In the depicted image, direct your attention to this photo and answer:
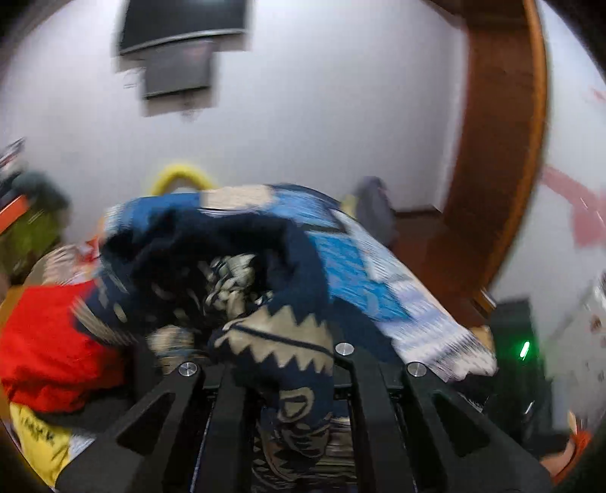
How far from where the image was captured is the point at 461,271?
130.7cm

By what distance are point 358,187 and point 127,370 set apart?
60.28 inches

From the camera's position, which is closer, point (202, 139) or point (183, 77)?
point (183, 77)

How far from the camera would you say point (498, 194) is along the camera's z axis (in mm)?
1263

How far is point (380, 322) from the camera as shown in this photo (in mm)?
379

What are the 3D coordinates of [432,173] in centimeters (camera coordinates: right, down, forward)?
(112.6, -62.4, 173.3)

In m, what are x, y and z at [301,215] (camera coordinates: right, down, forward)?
(-0.004, -0.074, 0.574)

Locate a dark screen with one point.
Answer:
[183,20]

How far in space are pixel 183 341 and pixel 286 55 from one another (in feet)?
4.41

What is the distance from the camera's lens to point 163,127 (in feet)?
3.13

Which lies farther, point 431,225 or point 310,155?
point 431,225

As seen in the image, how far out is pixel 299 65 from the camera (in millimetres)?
1005

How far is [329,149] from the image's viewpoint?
4.425ft

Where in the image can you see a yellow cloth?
(34,436)

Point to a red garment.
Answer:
[42, 341]

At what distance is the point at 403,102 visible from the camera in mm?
1302

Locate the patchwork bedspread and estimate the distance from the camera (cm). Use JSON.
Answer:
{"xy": [352, 273], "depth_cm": 49.1}

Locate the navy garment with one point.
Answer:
[273, 334]

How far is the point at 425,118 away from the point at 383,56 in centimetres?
60.0

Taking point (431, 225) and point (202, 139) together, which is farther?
point (431, 225)

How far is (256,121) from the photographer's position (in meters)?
1.12

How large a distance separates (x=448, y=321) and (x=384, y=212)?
1.11m
